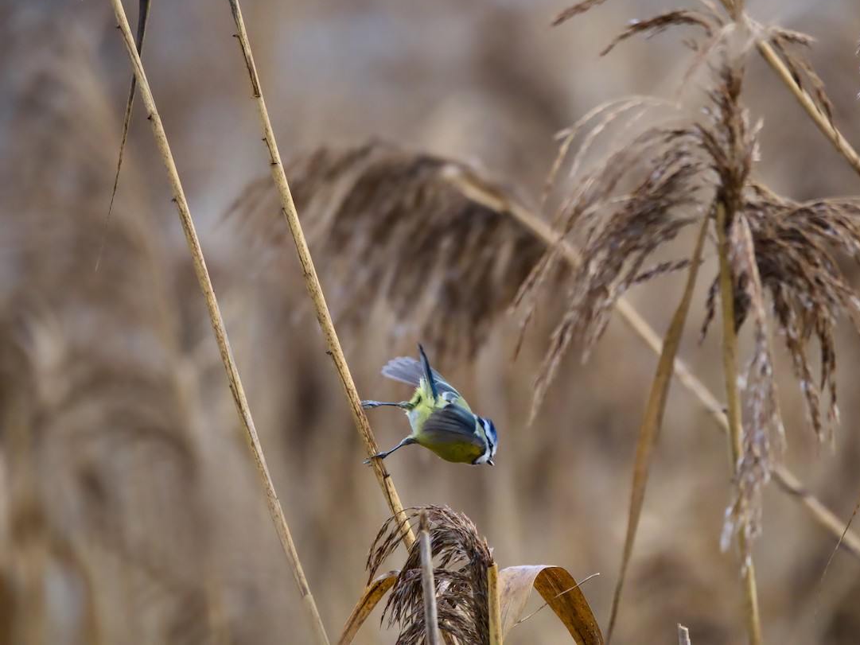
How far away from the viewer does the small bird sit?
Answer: Approximately 85.8 cm.
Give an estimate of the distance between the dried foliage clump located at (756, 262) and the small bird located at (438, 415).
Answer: Approximately 35.4 cm.
